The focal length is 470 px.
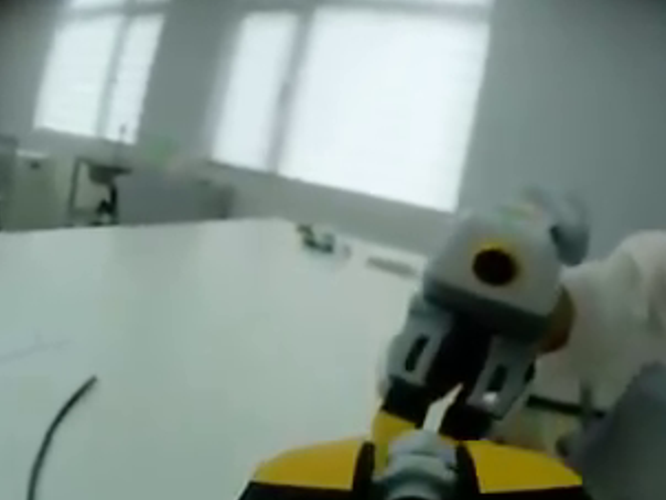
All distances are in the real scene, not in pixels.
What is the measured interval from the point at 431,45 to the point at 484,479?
8.294 feet

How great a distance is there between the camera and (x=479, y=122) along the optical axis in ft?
7.360

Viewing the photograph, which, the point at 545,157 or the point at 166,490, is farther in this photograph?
the point at 545,157

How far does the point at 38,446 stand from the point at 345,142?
2.320 metres

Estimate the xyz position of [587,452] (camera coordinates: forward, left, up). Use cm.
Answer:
(26.9, -17.2, -14.6)

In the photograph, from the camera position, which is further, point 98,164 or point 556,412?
point 98,164

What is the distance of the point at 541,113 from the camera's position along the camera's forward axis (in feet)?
6.947

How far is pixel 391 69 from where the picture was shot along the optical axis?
2384mm

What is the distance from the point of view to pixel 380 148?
2.456m

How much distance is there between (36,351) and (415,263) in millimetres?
1405

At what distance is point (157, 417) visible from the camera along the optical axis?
484 mm

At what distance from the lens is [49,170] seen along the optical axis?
2804 mm

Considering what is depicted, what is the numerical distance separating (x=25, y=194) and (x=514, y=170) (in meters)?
3.030

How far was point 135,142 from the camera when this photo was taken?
303.1 cm

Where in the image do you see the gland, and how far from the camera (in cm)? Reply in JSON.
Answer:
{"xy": [411, 476], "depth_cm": 9.8}

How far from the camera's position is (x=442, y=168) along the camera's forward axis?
2347 mm

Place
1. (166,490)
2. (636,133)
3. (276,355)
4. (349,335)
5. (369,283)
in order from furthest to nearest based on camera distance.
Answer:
(636,133), (369,283), (349,335), (276,355), (166,490)

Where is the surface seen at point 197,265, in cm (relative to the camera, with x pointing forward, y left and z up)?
(116.9, 35.1, -4.1)
